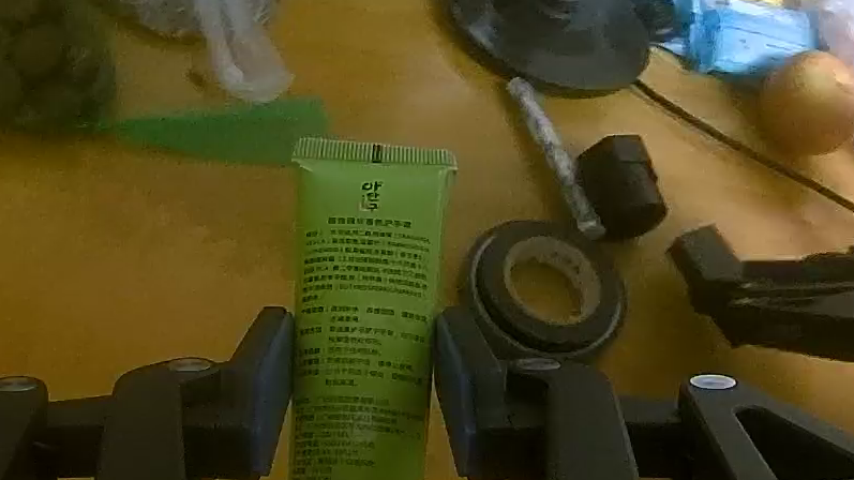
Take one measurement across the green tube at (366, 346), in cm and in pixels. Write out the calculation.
Physical size ≈ 2.5 cm
Opposite edges: (298, 340), (428, 353)
Apparent size = √((428 - 298)² + (353 - 340)²) = 131 px
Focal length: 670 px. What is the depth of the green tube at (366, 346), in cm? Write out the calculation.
Depth = focal length · physical size / apparent size = 670 · 2.5 / 131 = 12.8 cm
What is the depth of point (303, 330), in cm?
12.1
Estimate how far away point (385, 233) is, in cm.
12.4
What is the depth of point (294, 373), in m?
0.120
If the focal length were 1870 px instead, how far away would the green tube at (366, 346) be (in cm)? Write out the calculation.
Depth = focal length · physical size / apparent size = 1870 · 2.5 / 131 = 35.7 cm
